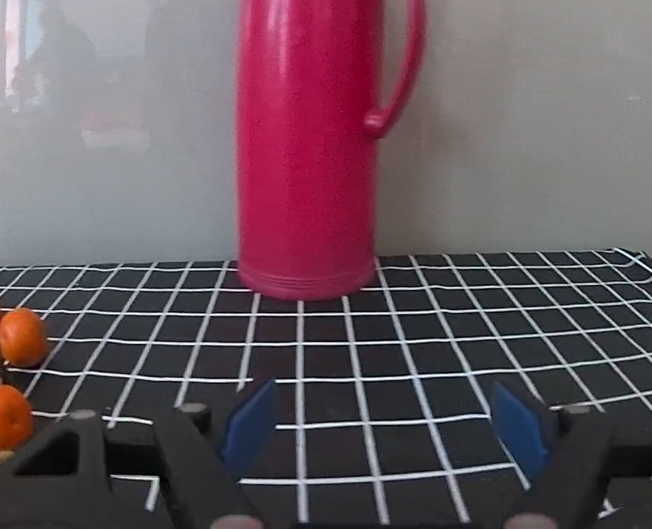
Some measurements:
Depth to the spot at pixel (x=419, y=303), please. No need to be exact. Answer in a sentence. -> Measured from the camera, the spot at pixel (x=419, y=303) is 43 cm away.
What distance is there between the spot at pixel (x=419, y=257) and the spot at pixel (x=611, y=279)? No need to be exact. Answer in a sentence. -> The segment joining the spot at pixel (x=419, y=257) and the spot at pixel (x=611, y=279) has a length of 22 cm.
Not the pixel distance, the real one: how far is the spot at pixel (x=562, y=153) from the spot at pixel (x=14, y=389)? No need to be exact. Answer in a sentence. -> The distance from the spot at pixel (x=562, y=153) to the spot at pixel (x=14, y=389) is 58 cm.
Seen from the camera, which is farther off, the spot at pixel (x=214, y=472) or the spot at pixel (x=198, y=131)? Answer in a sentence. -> Depth comparison of the spot at pixel (x=214, y=472) and the spot at pixel (x=198, y=131): the farther is the spot at pixel (x=198, y=131).
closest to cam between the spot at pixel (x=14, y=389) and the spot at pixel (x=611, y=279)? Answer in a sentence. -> Measured from the camera, the closer of the spot at pixel (x=14, y=389) and the spot at pixel (x=611, y=279) is the spot at pixel (x=14, y=389).
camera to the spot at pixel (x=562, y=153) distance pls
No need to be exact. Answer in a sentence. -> The distance from the camera to the spot at pixel (x=562, y=153) is 53 cm.
